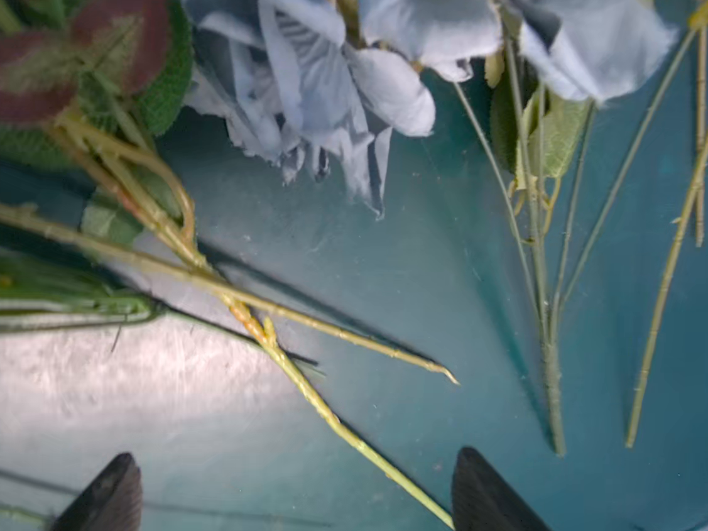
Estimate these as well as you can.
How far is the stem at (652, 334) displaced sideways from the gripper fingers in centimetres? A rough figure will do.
Right 25 cm.
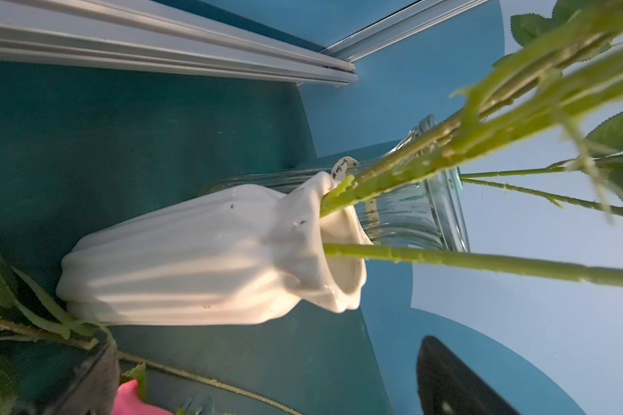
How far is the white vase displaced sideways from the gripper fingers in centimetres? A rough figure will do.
Left 2 cm.
